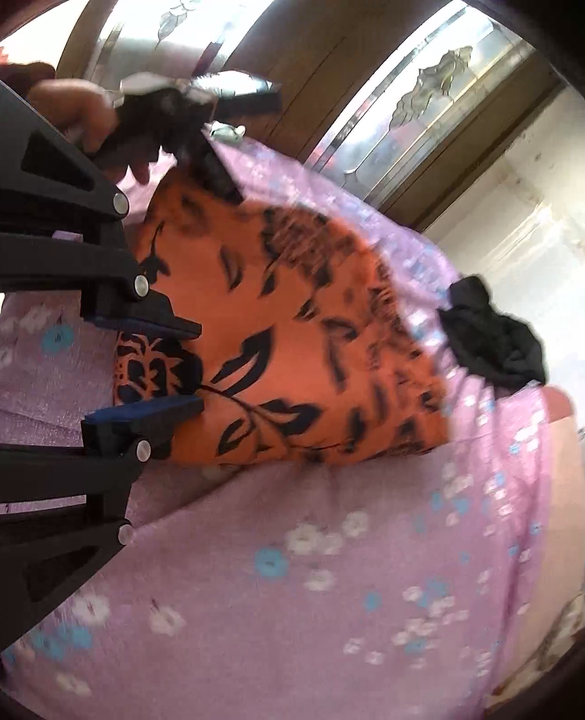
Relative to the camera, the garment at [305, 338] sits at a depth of 159 millimeters.
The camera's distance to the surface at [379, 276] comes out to 274 millimeters.
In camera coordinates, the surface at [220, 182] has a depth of 171 millimeters.
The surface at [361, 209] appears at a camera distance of 551 millimeters.
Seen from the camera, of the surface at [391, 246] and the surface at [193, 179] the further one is the surface at [391, 246].
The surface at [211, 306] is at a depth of 136 millimeters.
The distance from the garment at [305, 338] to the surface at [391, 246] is 489 millimeters.
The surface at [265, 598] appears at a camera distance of 122 millimeters.
